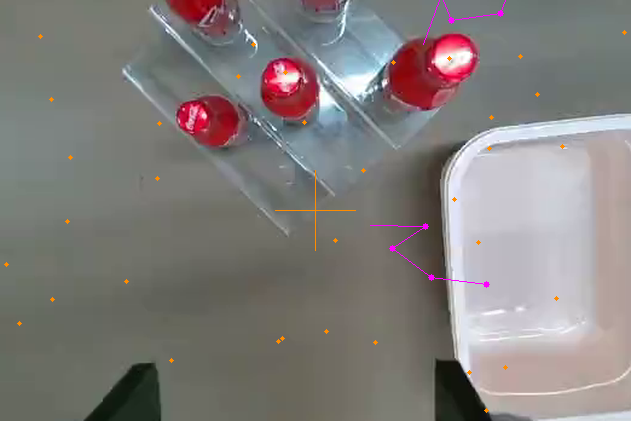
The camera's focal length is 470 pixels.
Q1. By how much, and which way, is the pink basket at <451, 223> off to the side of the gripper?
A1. Around 0.133 metres right.

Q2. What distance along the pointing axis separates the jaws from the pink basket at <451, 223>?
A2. The pink basket at <451, 223> is 0.317 metres ahead.

